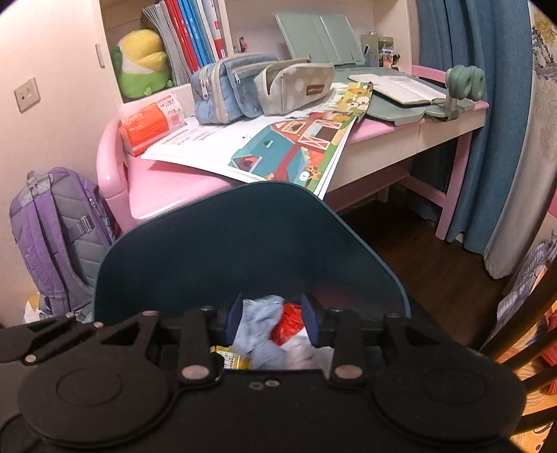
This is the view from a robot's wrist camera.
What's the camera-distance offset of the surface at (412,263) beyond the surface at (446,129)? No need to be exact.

51 cm.

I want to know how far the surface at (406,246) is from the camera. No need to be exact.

107 cm.

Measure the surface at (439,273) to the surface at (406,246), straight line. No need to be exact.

20 cm.

